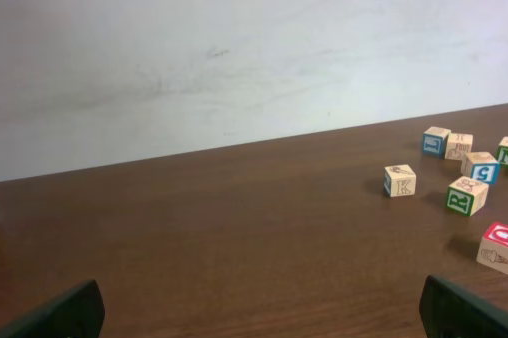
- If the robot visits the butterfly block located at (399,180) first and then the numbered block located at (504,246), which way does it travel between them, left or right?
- right
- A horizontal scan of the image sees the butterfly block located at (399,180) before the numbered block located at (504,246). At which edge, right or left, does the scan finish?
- right
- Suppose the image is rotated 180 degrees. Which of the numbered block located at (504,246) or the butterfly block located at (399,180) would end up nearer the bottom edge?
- the butterfly block
